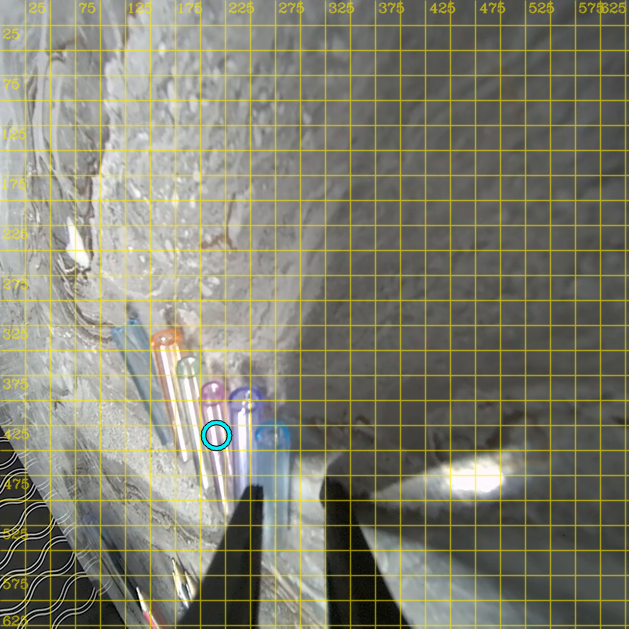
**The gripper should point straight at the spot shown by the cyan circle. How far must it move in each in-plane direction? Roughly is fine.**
0.03m to the left, 0.00m up

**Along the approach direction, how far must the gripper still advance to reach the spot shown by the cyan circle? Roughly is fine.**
About 0.02m

